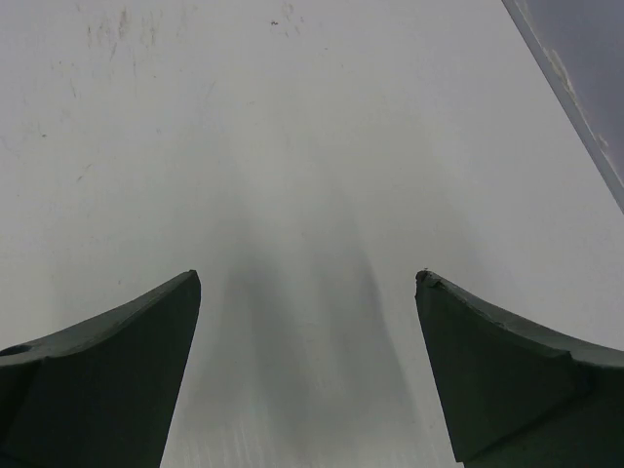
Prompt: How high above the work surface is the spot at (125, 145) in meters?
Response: 0.000 m

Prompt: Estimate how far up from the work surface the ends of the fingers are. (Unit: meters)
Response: 0.040 m

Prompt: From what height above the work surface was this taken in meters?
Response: 0.185 m

